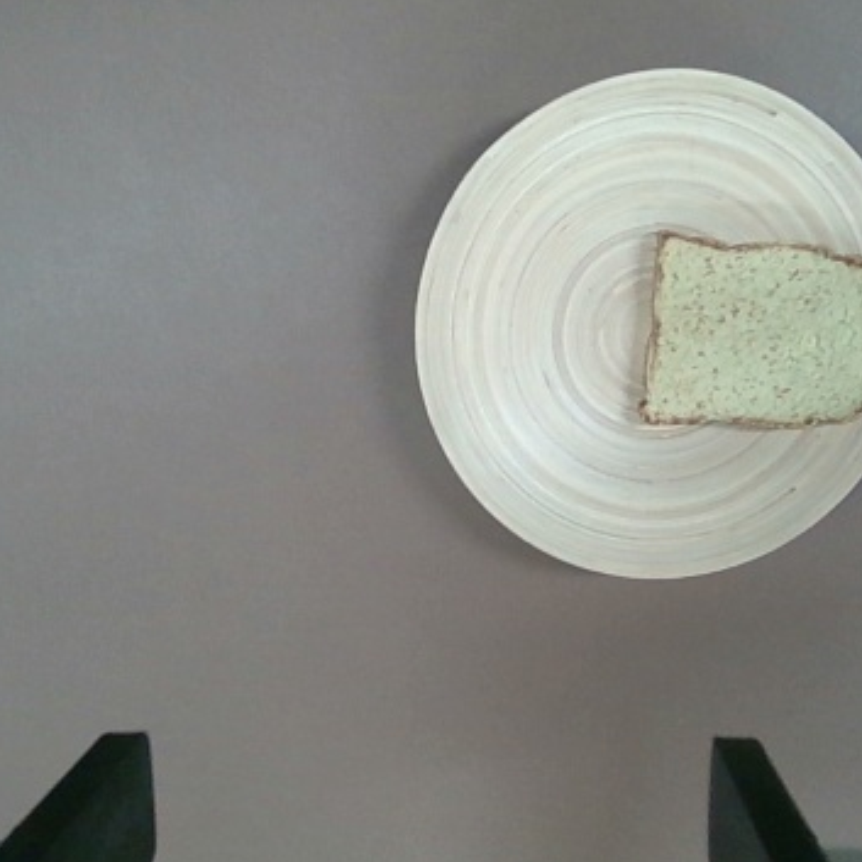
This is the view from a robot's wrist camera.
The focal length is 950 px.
**Question:** What's the move from fingertips to the plate at x=533, y=328, per gripper axis?
A. right by 35 mm, up by 91 mm, forward by 427 mm
B. right by 35 mm, down by 91 mm, forward by 427 mm
C. left by 35 mm, down by 91 mm, forward by 427 mm
D. left by 35 mm, up by 91 mm, forward by 427 mm
**Answer:** A

